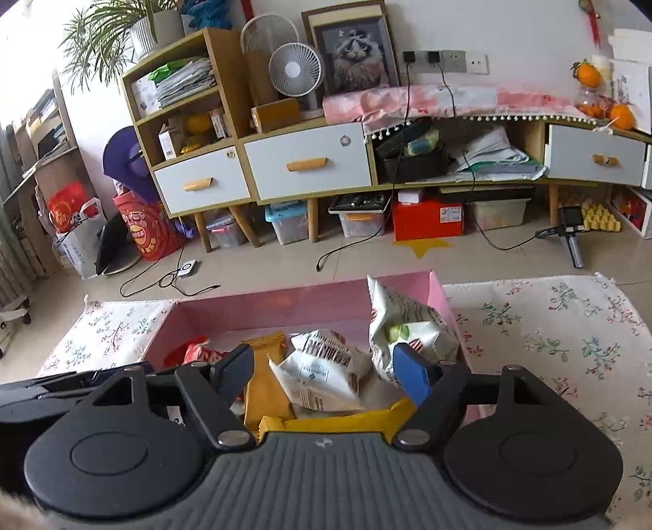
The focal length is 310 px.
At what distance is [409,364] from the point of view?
10.6 centimetres

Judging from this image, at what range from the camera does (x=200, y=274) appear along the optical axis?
3.494 ft

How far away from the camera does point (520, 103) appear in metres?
0.67

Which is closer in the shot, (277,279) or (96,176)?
(277,279)

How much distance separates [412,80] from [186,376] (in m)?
1.12

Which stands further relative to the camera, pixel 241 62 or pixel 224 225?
pixel 224 225

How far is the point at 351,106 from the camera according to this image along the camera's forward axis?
2.590 feet

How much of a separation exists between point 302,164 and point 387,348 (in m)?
0.79

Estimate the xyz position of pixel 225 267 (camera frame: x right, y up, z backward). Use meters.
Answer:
(-0.366, -0.008, -1.073)

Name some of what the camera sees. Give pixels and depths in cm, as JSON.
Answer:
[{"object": "white pack", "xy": [326, 372], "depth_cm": 18.6}, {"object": "white-green bag", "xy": [408, 327], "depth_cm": 17.8}, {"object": "orange-gold pack", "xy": [266, 384], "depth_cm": 22.0}, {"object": "box", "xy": [271, 307], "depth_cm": 27.5}]

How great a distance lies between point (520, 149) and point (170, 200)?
125.6 centimetres

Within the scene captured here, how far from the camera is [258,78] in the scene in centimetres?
84.8

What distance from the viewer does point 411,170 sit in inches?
32.88

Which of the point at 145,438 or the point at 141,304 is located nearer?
the point at 145,438

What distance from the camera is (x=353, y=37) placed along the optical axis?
0.83 metres

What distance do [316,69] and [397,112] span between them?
294mm

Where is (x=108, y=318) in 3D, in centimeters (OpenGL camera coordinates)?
(-32.7, -7.7, -36.9)

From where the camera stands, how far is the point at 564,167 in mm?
686
